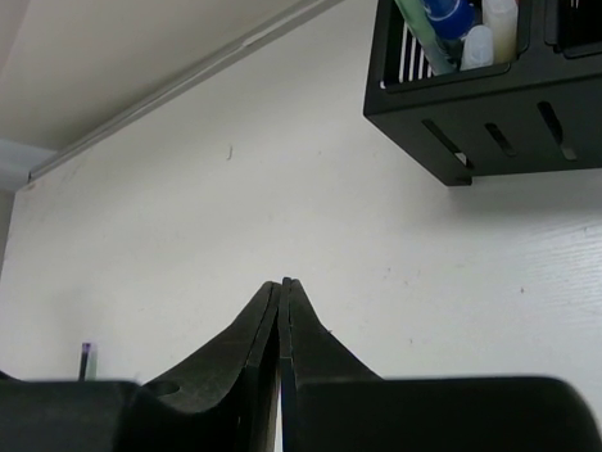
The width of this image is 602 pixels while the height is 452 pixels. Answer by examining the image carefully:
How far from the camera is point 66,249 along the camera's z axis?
2.369ft

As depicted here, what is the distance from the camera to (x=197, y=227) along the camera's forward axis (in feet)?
1.831

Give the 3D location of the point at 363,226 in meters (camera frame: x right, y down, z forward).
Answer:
(0.052, 0.001, 0.426)

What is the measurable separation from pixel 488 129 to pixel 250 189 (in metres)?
0.286

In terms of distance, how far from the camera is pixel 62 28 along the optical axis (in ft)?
1.939

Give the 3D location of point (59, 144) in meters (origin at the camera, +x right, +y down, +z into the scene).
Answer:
(-0.425, -0.144, 0.887)

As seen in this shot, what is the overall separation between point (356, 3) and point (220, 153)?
21.2cm

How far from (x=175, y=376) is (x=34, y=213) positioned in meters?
0.849

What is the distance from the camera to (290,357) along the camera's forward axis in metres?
0.088

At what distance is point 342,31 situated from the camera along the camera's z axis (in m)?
0.503

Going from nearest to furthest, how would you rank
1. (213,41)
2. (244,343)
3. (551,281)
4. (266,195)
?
(244,343), (551,281), (266,195), (213,41)

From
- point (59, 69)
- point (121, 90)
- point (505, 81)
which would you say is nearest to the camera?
point (505, 81)

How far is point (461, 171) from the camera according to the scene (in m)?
0.353

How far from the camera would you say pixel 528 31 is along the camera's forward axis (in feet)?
0.794

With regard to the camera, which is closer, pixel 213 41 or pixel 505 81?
pixel 505 81

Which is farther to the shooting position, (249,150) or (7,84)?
(7,84)

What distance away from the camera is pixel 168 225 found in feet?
1.938

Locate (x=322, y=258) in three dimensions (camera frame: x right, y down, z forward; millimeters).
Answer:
(19, 28, 443)

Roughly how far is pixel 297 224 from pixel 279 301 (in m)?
0.348

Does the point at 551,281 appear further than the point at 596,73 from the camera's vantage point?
Yes

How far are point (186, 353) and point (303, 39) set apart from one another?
1.145 feet

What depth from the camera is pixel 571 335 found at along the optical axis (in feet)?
1.023

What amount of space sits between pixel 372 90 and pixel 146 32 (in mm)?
414
